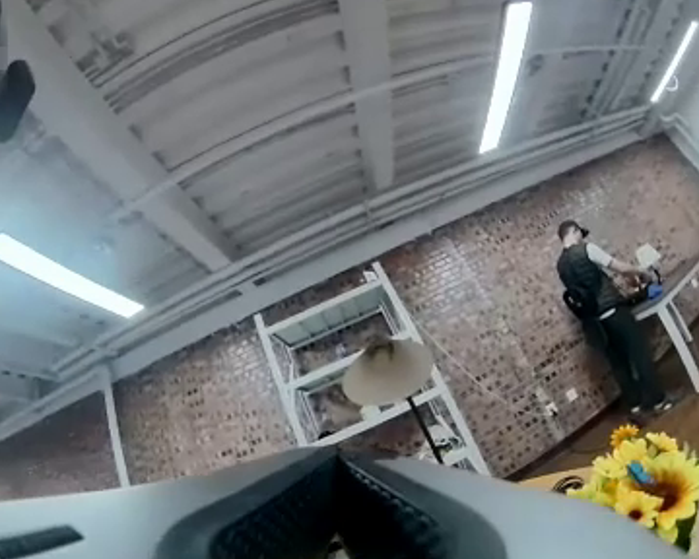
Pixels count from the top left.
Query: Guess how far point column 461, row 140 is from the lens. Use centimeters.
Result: 283.4 centimeters
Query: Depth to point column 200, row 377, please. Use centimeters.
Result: 266.9 centimeters
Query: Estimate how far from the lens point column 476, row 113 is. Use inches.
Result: 101.1 inches
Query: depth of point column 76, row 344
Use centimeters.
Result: 250.5 centimeters
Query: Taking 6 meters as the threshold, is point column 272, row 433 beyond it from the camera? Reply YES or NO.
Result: NO
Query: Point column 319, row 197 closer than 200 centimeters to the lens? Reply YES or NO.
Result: NO
